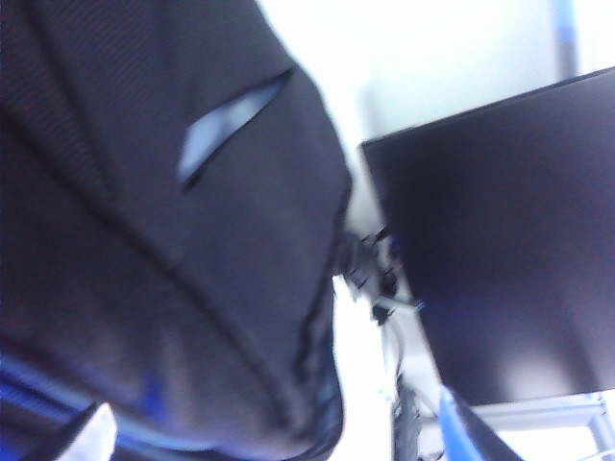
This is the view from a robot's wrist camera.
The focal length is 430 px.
Input: Camera-to-surface at (428, 377) range? (in inches) Tell me briefly.
Output: 36 in from the camera.
Input: Estimate how far from the lens the surface at (424, 166) is. (in inches) Answer in a sentence.
Output: Its depth is about 21 in.
Input: Could you tell me how far apart the surface at (31, 25) and the surface at (489, 97) really are? (in inches) Tell me briefly.
Output: About 22 in, straight-line.
Input: Which of these is closer to the viewer: the surface at (489, 97) or the surface at (31, 25)? Answer in a sentence.
Output: The surface at (31, 25) is nearer the lens.
Input: Is the surface at (81, 356) more distant from the camera than 3 in? Write 1 for yes and 0 for no.
Output: 1
